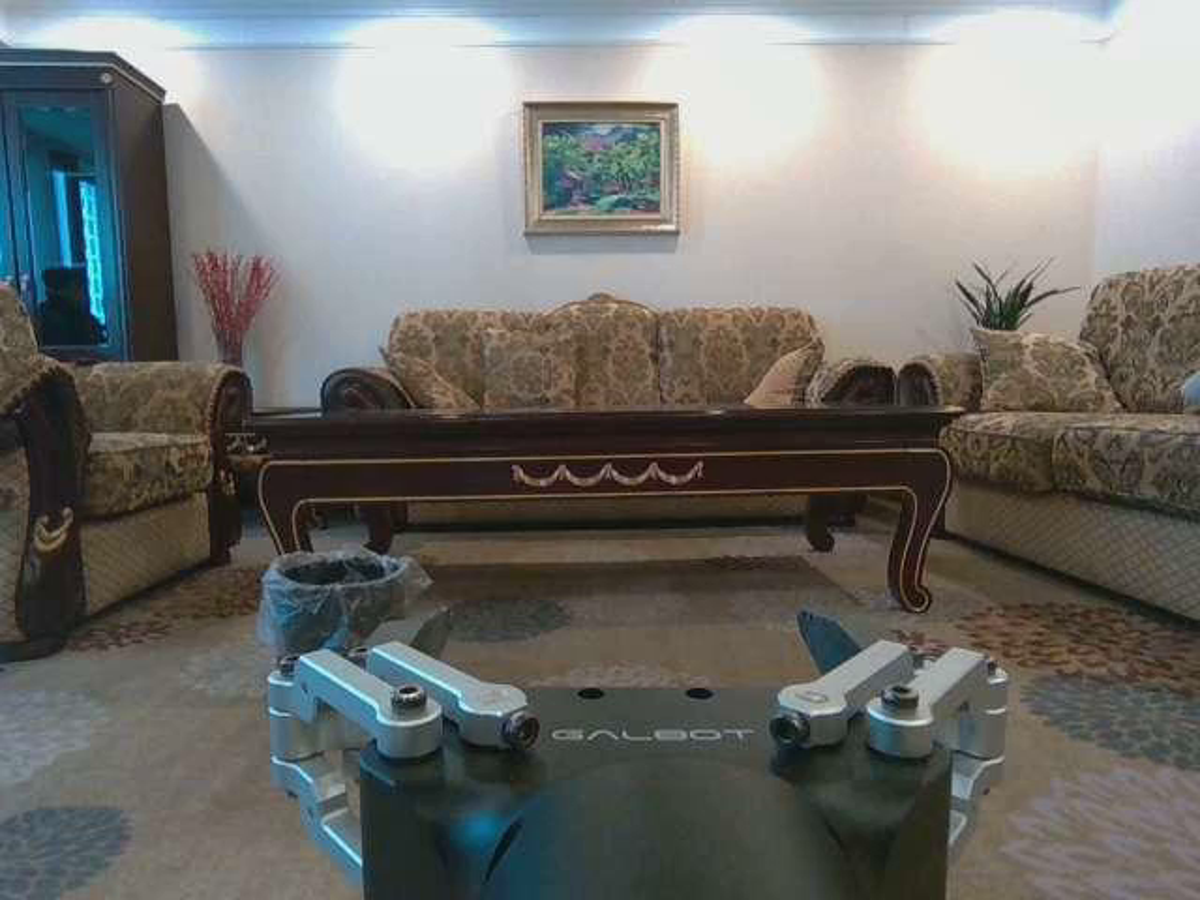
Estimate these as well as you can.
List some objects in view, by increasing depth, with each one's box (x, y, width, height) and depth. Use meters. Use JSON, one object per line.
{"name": "beige patterned cushion", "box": [1054, 414, 146, 104], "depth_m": 1.611}
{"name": "patterned sofa", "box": [0, 285, 249, 375], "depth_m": 1.780}
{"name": "beige patterned cushion", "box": [82, 431, 132, 87], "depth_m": 1.799}
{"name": "patterned sofa", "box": [898, 266, 302, 353], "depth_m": 1.801}
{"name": "beige patterned cushion", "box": [941, 412, 158, 79], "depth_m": 2.089}
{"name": "beige patterned cushion", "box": [73, 362, 165, 73], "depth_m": 2.295}
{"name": "beige patterned cushion", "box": [1080, 264, 120, 148], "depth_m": 2.412}
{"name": "beige patterned cushion", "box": [971, 328, 150, 84], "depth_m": 2.441}
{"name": "beige patterned cushion", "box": [804, 356, 92, 51], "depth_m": 2.898}
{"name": "beige patterned cushion", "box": [381, 349, 99, 62], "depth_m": 3.025}
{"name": "beige patterned cushion", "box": [744, 341, 79, 68], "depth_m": 3.160}
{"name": "beige patterned cushion", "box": [484, 328, 92, 81], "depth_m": 3.319}
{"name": "dark wood cabinet", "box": [0, 49, 178, 311], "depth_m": 3.346}
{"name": "beige patterned cushion", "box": [658, 308, 165, 97], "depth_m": 3.465}
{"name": "beige patterned cushion", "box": [386, 309, 150, 96], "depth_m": 3.468}
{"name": "patterned sofa", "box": [321, 292, 573, 231], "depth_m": 3.502}
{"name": "beige patterned cushion", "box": [536, 294, 124, 115], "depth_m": 3.505}
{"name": "red branch decoration", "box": [191, 249, 87, 117], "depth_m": 3.586}
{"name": "green potted plant", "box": [954, 261, 124, 69], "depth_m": 3.587}
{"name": "framed painting", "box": [523, 101, 158, 133], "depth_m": 3.713}

